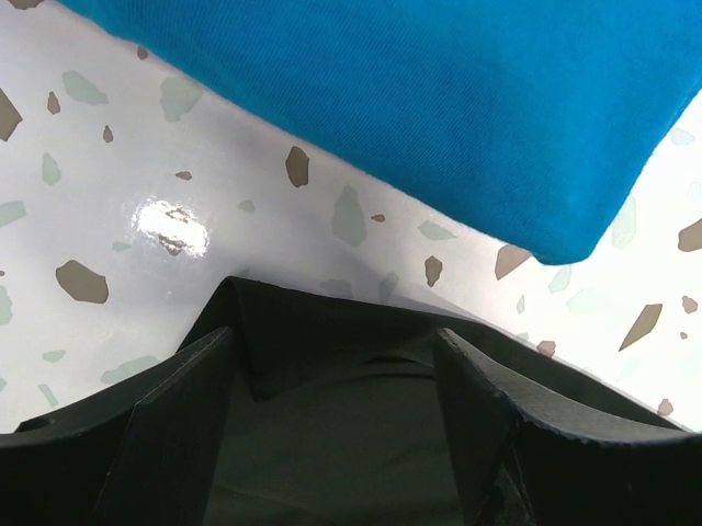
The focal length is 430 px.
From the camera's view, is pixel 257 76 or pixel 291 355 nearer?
pixel 257 76

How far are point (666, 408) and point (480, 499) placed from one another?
0.17 meters

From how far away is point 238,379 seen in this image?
17.5 centimetres

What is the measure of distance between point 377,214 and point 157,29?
0.10 m

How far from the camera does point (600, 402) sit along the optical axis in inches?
7.91

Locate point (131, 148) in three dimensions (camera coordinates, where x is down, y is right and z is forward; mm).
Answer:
(-40, -76, 142)

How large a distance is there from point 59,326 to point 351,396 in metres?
0.12

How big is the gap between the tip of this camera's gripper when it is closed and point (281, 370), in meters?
0.04

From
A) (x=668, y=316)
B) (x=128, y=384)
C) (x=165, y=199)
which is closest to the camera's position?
(x=128, y=384)

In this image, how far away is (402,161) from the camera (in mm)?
91

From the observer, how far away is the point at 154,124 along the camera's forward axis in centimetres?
14.0

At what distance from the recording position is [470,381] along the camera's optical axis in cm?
10.6

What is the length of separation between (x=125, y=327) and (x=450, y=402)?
0.12m

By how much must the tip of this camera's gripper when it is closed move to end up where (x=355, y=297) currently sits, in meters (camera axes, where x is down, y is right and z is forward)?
(-0.012, 0.007, 0.021)

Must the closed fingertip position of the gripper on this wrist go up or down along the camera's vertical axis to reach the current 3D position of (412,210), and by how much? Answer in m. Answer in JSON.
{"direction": "up", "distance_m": 0.045}

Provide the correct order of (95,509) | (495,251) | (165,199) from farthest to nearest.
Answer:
(495,251) > (165,199) > (95,509)

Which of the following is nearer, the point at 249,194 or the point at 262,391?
the point at 249,194

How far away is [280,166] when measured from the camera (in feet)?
0.49

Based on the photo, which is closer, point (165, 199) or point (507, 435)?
point (507, 435)

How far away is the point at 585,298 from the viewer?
7.18 inches

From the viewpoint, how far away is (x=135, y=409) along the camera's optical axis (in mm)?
81

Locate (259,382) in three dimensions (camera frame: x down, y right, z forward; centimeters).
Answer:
(4.8, -4.1, 17.6)

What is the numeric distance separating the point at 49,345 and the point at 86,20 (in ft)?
0.38

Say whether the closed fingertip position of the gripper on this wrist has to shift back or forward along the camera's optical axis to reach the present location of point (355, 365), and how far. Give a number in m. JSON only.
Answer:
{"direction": "forward", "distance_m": 0.031}

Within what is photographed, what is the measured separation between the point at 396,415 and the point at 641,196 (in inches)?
5.39

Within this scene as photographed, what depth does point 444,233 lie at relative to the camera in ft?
0.54

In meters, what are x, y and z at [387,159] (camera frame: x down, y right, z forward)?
(-0.023, 0.006, 0.092)
